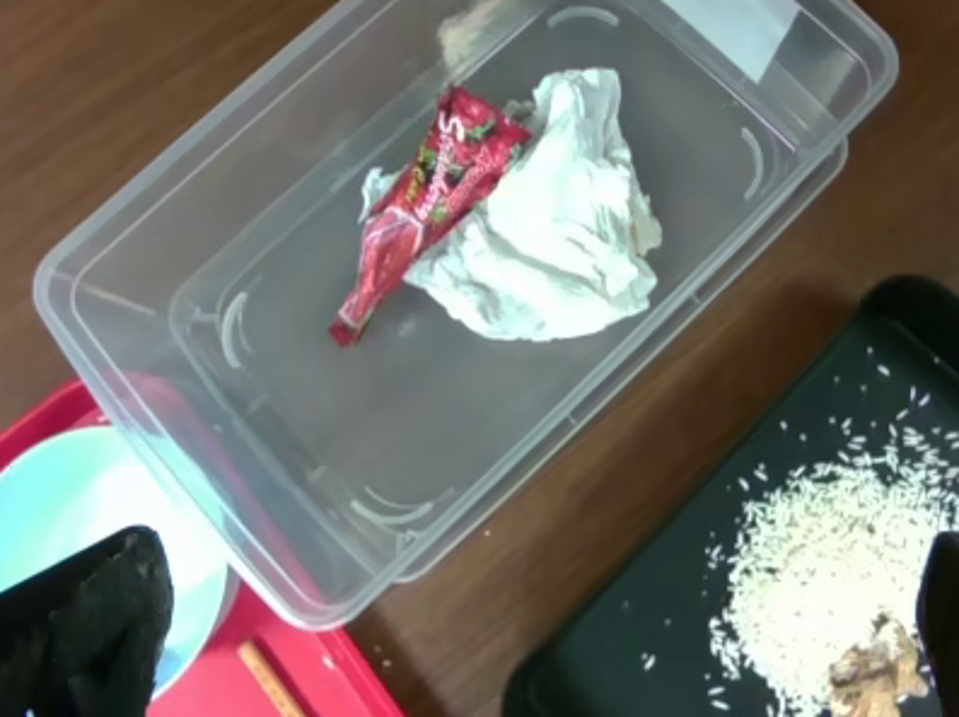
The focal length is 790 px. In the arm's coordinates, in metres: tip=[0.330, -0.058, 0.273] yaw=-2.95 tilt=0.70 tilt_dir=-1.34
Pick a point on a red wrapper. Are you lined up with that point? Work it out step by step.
Red wrapper: pixel (467, 153)
Where the gripper would land, going straight down: (563, 517)
Error right in the picture ~ -0.048 m
Error up in the picture ~ 0.169 m
Picture right, in the arm's axes = (cos(yaw), sin(yaw)) = (cos(-2.95), sin(-2.95)) = (-0.982, -0.190)
Picture up, in the arm's axes = (-sin(yaw), cos(yaw)) = (0.190, -0.982)
Move = error right * picture right + error up * picture up = -0.048 * (-0.982, -0.190) + 0.169 * (0.190, -0.982) = (0.079, -0.157) m
Target = tip + move = (0.330, -0.058) + (0.079, -0.157) = (0.409, -0.215) m
Length of the move = sqrt(0.079**2 + (-0.157)**2) = 0.176 m
Lined up (within 0.02 m)? 0.176 >= 0.02, so no
